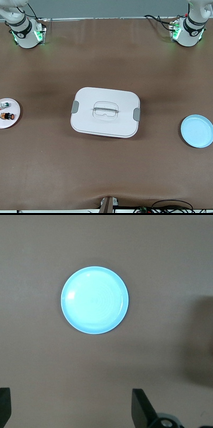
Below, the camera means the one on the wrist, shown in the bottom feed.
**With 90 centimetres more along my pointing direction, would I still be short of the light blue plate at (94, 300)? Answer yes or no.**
no

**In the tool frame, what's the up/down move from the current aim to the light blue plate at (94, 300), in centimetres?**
up: 8.6 centimetres

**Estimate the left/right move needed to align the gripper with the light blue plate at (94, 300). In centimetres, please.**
right: 3.8 centimetres

